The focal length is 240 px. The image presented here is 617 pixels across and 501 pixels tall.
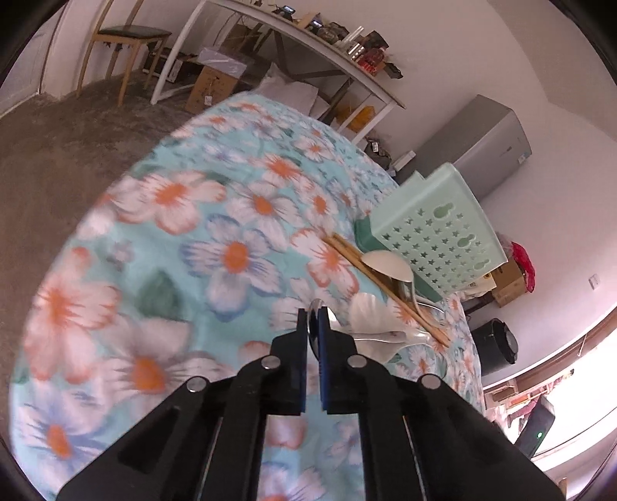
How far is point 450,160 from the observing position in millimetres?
1676

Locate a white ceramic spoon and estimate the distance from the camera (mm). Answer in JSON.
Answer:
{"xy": [370, 312], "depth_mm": 192}

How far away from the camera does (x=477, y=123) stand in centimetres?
147.9

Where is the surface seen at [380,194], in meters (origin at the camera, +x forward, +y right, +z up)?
(0.406, 0.130, 0.119)

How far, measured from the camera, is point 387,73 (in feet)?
5.126

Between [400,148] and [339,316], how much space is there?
245.0cm

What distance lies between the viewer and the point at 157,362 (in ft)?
0.286

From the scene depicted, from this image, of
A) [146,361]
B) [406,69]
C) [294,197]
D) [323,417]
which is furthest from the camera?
[406,69]

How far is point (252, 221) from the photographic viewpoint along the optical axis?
0.543 ft

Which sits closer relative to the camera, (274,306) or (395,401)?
(395,401)

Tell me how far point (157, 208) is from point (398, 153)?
2.510 m

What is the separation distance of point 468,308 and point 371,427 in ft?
6.718

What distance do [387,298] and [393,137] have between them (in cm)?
234.1

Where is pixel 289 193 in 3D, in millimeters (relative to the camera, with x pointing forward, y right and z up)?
(208, -17, 59)

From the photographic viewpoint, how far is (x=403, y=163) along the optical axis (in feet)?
6.915

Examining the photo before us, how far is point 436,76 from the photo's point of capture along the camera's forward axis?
4.964 ft

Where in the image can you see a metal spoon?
[317,302]

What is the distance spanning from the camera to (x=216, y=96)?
3.341 feet

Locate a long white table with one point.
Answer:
[308, 46]

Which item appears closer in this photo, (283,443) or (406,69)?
(283,443)
